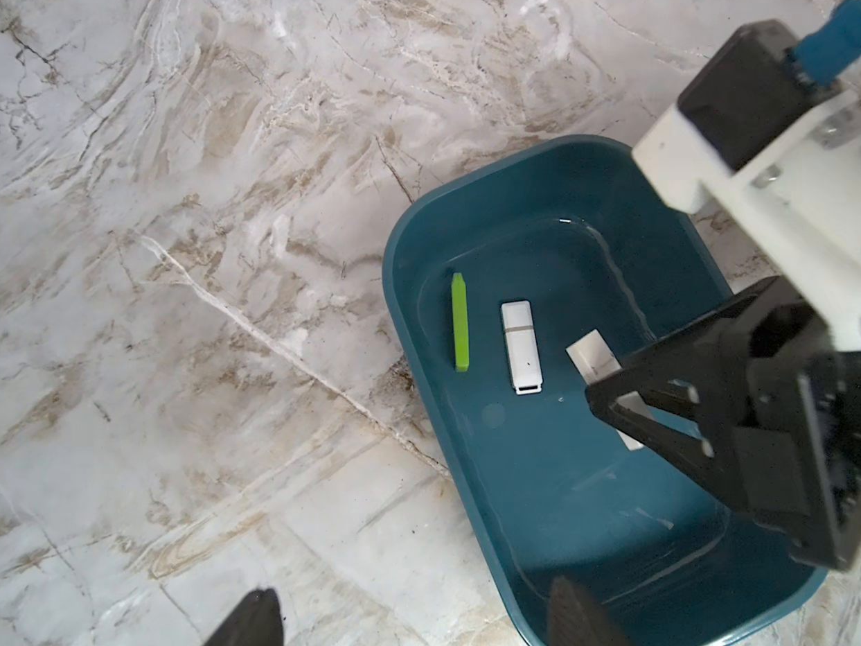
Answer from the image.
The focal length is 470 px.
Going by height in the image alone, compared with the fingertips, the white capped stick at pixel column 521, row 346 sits higher.
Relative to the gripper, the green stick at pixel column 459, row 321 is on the right.
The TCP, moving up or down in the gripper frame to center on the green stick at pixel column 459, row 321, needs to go 3.2 cm down.
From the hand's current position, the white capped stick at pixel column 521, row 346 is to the right.
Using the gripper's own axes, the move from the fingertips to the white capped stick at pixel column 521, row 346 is 6.3 cm to the right, 4.6 cm down and 19.5 cm forward.
